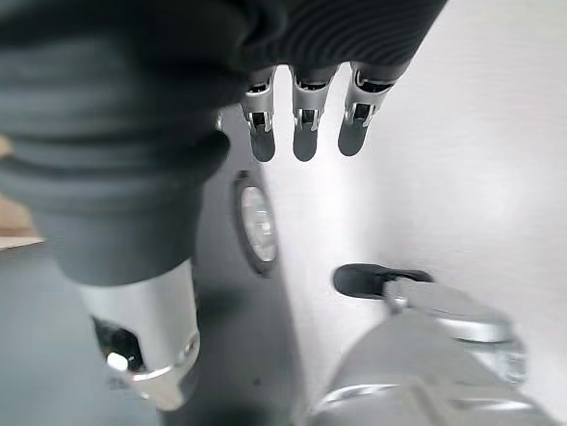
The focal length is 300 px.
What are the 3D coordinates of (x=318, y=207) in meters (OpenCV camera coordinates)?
(0.074, -0.011, 0.666)

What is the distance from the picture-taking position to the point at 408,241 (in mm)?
631

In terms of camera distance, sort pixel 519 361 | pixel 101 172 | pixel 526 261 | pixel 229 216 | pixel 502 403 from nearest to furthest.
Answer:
pixel 101 172
pixel 502 403
pixel 519 361
pixel 229 216
pixel 526 261

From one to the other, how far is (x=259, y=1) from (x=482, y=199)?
677mm

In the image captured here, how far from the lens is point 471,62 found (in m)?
0.646

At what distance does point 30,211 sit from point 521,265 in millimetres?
742

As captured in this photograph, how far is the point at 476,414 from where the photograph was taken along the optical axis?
0.107m

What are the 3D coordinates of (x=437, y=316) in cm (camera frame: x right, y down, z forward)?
(13.4, 9.1, 27.2)

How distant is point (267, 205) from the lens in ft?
2.138

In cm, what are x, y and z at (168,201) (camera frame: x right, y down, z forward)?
(-2.6, -0.3, 6.8)

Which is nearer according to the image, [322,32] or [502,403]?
[322,32]

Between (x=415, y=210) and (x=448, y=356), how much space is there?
1.717 ft

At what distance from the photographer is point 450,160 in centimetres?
63.2

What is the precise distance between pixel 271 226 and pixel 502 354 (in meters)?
0.447

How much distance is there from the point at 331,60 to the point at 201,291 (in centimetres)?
25.8

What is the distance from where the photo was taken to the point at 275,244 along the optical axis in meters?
0.642

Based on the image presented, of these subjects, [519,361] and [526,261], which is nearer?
[519,361]

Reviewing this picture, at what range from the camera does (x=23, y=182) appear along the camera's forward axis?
0.059 meters

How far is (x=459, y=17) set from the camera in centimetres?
66.0

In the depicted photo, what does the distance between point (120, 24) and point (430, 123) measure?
693mm

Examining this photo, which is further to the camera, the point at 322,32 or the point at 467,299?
the point at 467,299

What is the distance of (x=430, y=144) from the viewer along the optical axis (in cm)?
64.0

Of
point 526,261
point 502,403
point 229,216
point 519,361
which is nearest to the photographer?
point 502,403
